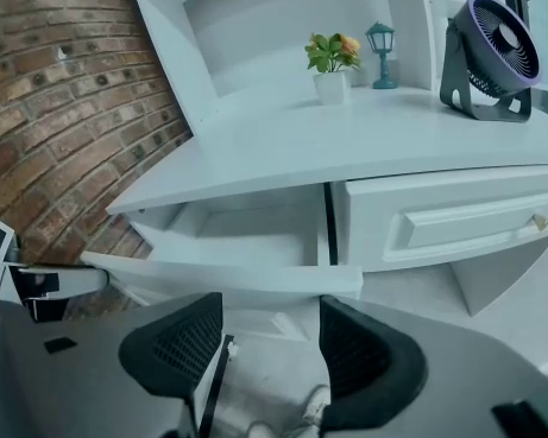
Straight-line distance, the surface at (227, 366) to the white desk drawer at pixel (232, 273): 81.9 centimeters.
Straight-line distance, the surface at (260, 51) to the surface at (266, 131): 55.8 centimeters.
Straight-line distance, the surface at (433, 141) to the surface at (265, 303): 21.6 centimeters.
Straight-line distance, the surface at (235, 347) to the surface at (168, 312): 83.1 centimeters.
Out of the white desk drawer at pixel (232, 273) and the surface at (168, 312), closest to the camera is the surface at (168, 312).
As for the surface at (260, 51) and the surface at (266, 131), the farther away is the surface at (260, 51).
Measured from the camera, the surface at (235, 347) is 69.8 centimeters away.
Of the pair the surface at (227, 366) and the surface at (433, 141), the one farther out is the surface at (227, 366).
